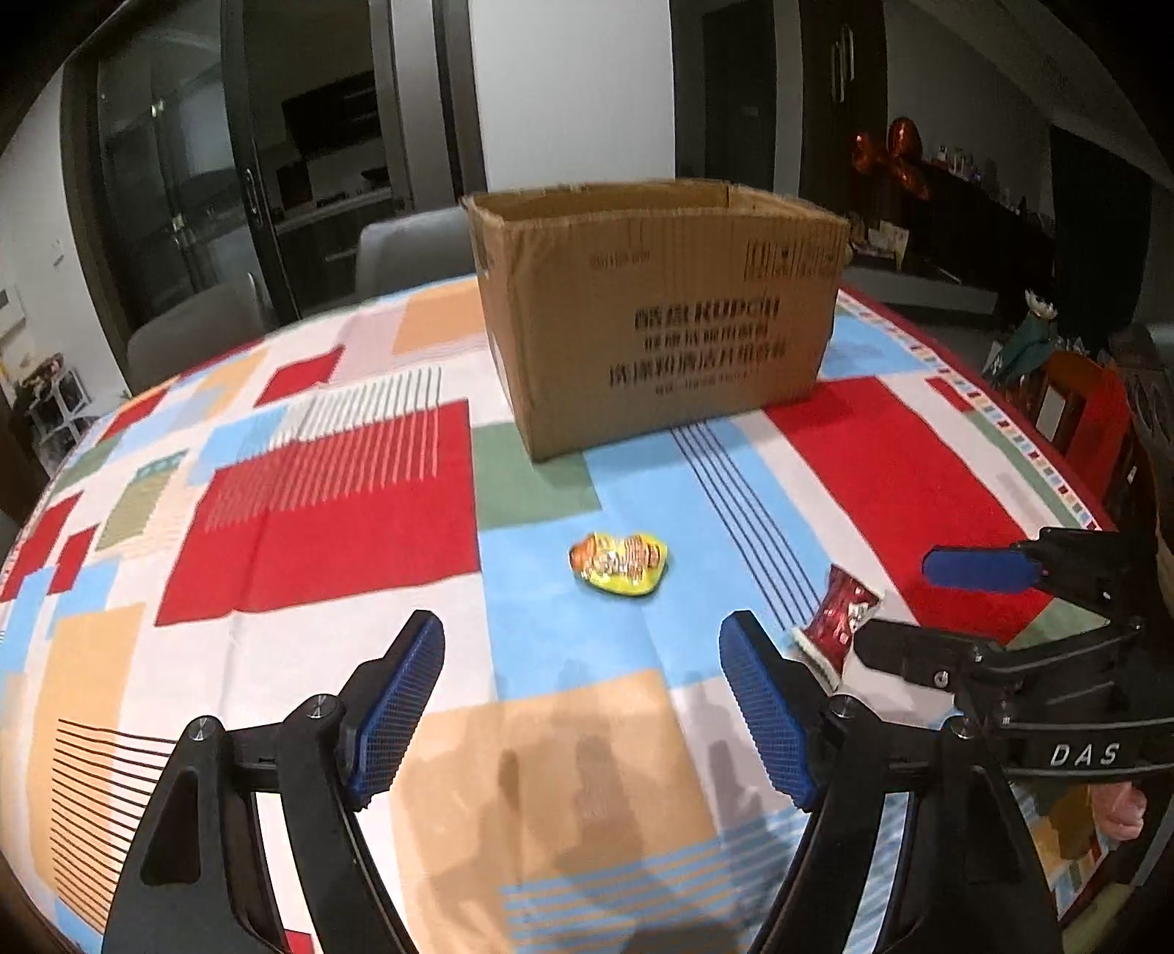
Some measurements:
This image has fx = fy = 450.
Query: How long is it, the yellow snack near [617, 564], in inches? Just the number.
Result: 1.8
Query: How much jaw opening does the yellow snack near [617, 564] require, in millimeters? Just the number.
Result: 27
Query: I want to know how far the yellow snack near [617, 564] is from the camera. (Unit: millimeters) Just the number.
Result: 211
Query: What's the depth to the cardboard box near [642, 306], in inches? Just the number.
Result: 8.9
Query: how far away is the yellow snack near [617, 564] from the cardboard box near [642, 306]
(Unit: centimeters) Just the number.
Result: 13.7
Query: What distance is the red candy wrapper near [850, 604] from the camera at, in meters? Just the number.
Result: 0.179
